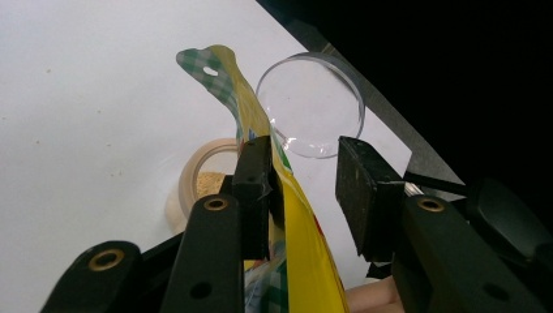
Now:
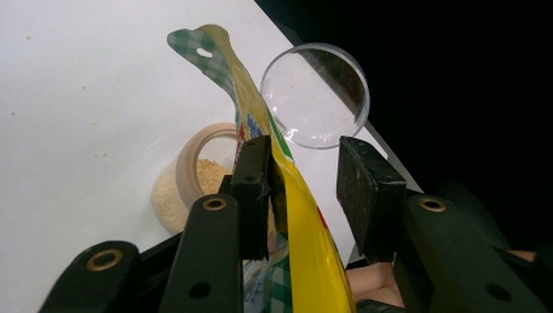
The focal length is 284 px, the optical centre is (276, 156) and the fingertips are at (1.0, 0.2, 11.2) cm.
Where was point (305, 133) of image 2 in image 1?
[303, 142]
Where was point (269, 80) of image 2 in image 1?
[264, 93]
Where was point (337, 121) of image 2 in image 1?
[335, 129]
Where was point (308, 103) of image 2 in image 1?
[305, 112]
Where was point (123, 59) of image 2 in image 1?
[134, 81]
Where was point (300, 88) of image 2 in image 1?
[296, 97]
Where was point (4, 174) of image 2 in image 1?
[32, 197]
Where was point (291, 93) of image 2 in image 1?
[288, 103]
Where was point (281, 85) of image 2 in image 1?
[277, 97]
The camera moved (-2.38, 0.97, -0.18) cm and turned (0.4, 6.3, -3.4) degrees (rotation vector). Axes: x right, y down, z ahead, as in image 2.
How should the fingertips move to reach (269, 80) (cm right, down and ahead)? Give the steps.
Same point in image 1: (264, 93)
Lens distortion: small
With the camera's turn undone = (264, 93) rotated by (-0.4, -6.3, 3.4) degrees = (236, 93)
Shift in x = 236 - 269 = -33 px
Pixels from centre = 236 - 276 = -40 px
Depth = (focal length * move right - pixels from centre * move ahead) / shift = (284 * (-2.38) - (-40) * (-0.18)) / (-33) = (-675.92 - 7.2) / (-33) = -683.12 / (-33) = 20.7 cm
Right of the camera = (x - centre x) * depth / focal length = (269 - 276) * 20.7 / 284 = -0.5 cm
Down from the camera = (y - centre y) * depth / focal length = (80 - 156) * 20.7 / 284 = -5.5 cm
From the fingertips = (right, down, depth) - fingertips = (-0.5, -5.5, 20.7) - (1.0, 0.2, 11.2) = (-1.5, -5.7, 9.5) cm
Would the fingertips close on that exact spot? no
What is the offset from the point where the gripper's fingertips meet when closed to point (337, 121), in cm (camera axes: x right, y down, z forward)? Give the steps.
Same point in image 1: (335, 129)
Lens distortion: small
With the camera's turn undone = (335, 129) rotated by (-0.4, -6.3, 3.4) degrees = (304, 134)
Shift in x = 304 - 337 = -33 px
Pixels from centre = 304 - 276 = 28 px
Depth = (focal length * move right - pixels from centre * move ahead) / shift = (284 * (-2.38) - 28 * (-0.18)) / (-33) = (-675.92 - (-5.04)) / (-33) = -670.88 / (-33) = 20.3 cm
Right of the camera = (x - centre x) * depth / focal length = (337 - 276) * 20.3 / 284 = 4.4 cm
Down from the camera = (y - centre y) * depth / focal length = (121 - 156) * 20.3 / 284 = -2.5 cm
From the fingertips = (right, down, depth) - fingertips = (4.4, -2.5, 20.3) - (1.0, 0.2, 11.2) = (3.4, -2.7, 9.1) cm
Would the fingertips close on that exact spot? no
